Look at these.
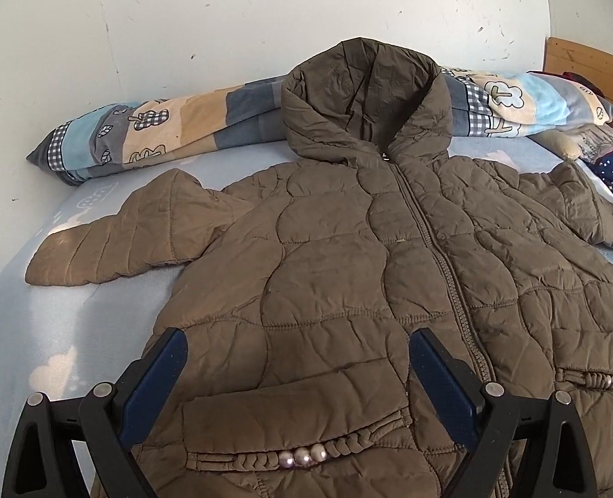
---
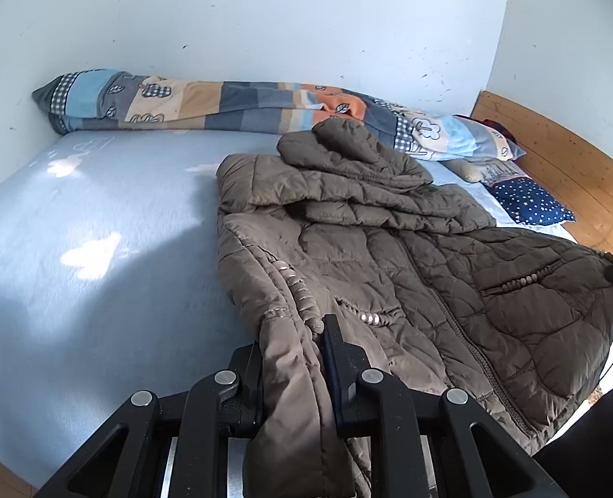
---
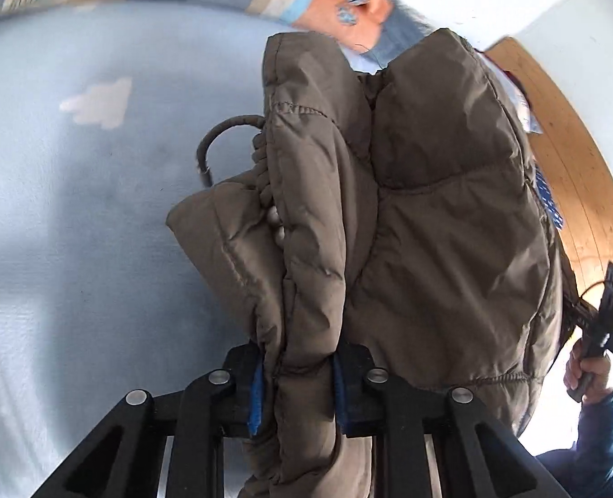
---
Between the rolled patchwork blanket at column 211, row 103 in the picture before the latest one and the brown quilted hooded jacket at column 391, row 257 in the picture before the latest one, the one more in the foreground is the brown quilted hooded jacket.
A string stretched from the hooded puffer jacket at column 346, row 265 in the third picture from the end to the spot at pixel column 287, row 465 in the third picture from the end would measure 17 cm.
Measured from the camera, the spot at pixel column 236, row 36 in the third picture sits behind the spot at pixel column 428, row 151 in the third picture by 23 cm.
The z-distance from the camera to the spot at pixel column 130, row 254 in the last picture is 19 cm.
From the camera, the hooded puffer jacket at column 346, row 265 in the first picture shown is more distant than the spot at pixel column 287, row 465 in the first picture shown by 12 cm.
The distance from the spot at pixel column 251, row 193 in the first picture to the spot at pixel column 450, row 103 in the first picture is 38 cm.
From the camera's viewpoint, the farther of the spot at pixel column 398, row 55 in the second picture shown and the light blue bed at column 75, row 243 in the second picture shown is the spot at pixel column 398, row 55 in the second picture shown.
